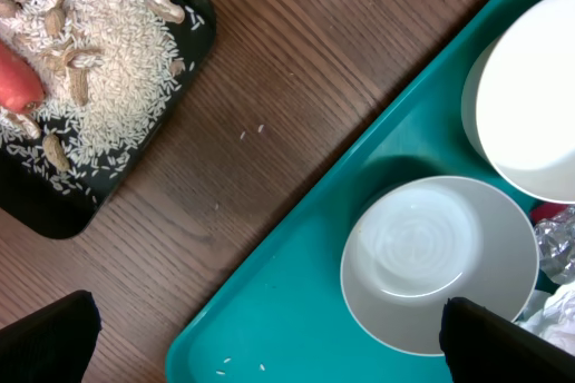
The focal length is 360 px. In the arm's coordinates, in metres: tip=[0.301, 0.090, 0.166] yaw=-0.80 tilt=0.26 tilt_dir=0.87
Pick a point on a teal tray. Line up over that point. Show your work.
Teal tray: pixel (275, 323)
Going straight down, the gripper lands at: (275, 182)
Gap right in the image ~ 0.002 m
Gap up in the image ~ -0.115 m
Image right, in the arm's axes = (cos(yaw), sin(yaw)) = (cos(-0.80), sin(-0.80)) = (0.697, -0.717)
Image up, in the arm's axes = (-sin(yaw), cos(yaw)) = (0.717, 0.697)
Move = gap right * image right + gap up * image up = 0.002 * (0.697, -0.717) + (-0.115) * (0.717, 0.697) = (-0.081, -0.082) m
Target = tip + move = (0.301, 0.090) + (-0.081, -0.082) = (0.220, 0.008) m
Length of the move = sqrt((-0.081)**2 + (-0.082)**2) = 0.115 m
Already lined up (within 0.02 m)? 0.115 >= 0.02, so no
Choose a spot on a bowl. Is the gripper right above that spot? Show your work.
Bowl: pixel (441, 245)
Going straight down, the gripper lands at: (275, 182)
Gap right in the image ~ 0.122 m
Gap up in the image ~ -0.043 m
Image right, in the arm's axes = (cos(yaw), sin(yaw)) = (cos(-0.80), sin(-0.80)) = (0.697, -0.717)
Image up, in the arm's axes = (-sin(yaw), cos(yaw)) = (0.717, 0.697)
Move = gap right * image right + gap up * image up = 0.122 * (0.697, -0.717) + (-0.043) * (0.717, 0.697) = (0.054, -0.117) m
Target = tip + move = (0.301, 0.090) + (0.054, -0.117) = (0.355, -0.027) m
Length of the move = sqrt(0.054**2 + (-0.117)**2) = 0.129 m
Lined up (within 0.02 m)? 0.129 >= 0.02, so no
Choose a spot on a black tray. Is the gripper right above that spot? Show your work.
Black tray: pixel (58, 215)
Going straight down, the gripper lands at: (275, 182)
Gap right in the image ~ -0.158 m
Gap up in the image ~ -0.025 m
Image right, in the arm's axes = (cos(yaw), sin(yaw)) = (cos(-0.80), sin(-0.80)) = (0.697, -0.717)
Image up, in the arm's axes = (-sin(yaw), cos(yaw)) = (0.717, 0.697)
Move = gap right * image right + gap up * image up = -0.158 * (0.697, -0.717) + (-0.025) * (0.717, 0.697) = (-0.128, 0.096) m
Target = tip + move = (0.301, 0.090) + (-0.128, 0.096) = (0.173, 0.186) m
Length of the move = sqrt((-0.128)**2 + 0.096**2) = 0.160 m
Lined up (within 0.02 m)? 0.160 >= 0.02, so no
